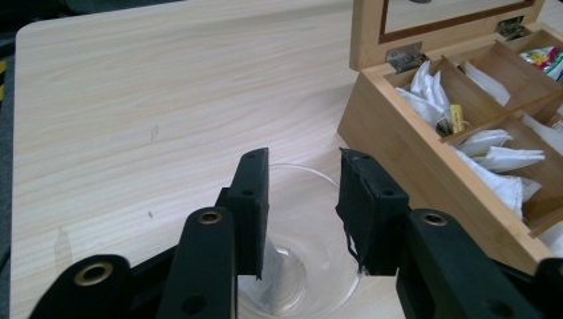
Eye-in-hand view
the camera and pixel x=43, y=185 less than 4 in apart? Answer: no
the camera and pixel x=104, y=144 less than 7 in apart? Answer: no
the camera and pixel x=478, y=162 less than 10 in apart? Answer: yes
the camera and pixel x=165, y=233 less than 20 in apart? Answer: yes
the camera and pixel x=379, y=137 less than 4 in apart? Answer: no
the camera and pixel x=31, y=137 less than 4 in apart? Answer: no
